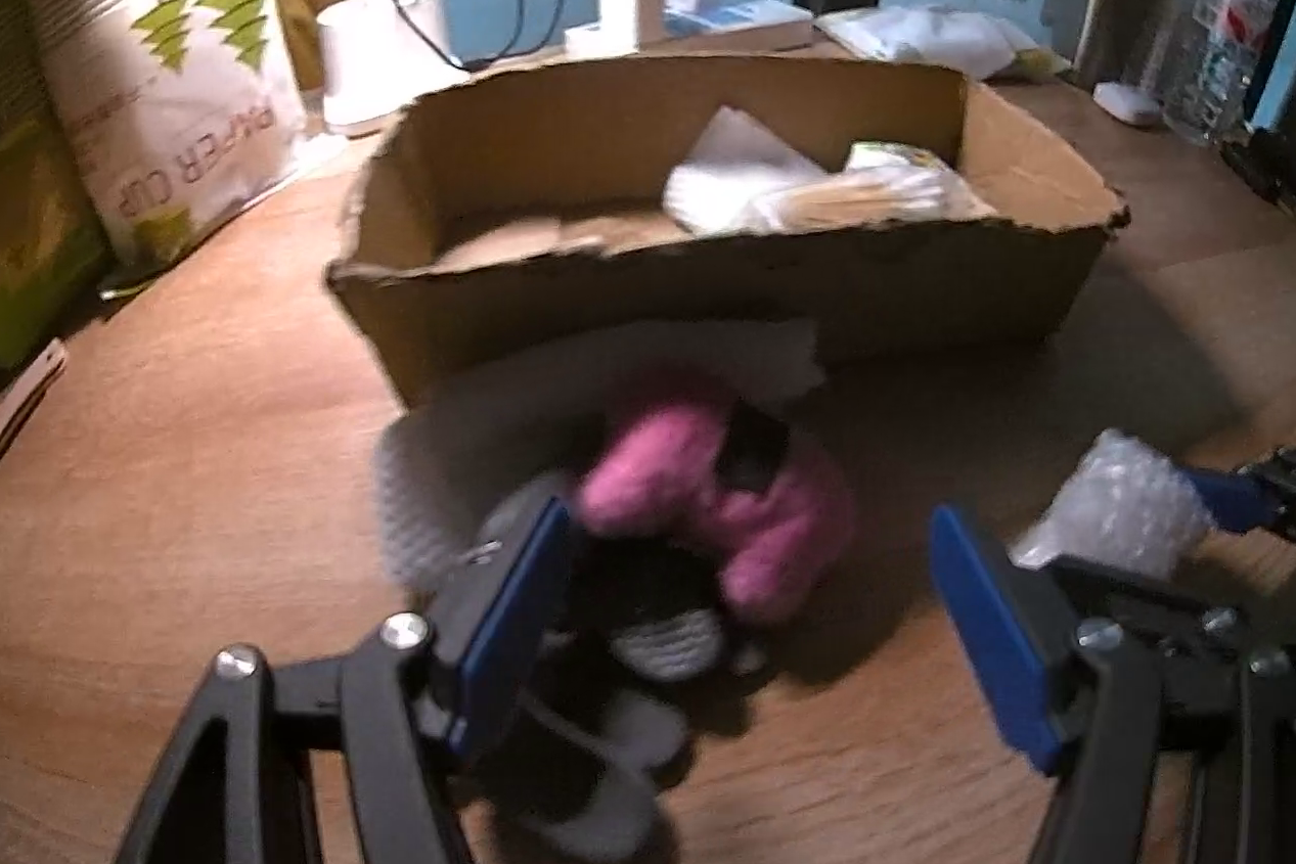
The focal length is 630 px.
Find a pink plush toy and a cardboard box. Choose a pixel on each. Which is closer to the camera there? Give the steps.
Pink plush toy: pixel (656, 481), depth ≈ 14.7 cm
Cardboard box: pixel (507, 222), depth ≈ 26.3 cm
Comparison: 14.7 < 26.3
Closer to the camera: pink plush toy
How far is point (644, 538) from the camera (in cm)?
15.4
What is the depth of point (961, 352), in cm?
23.5
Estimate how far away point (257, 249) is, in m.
0.248
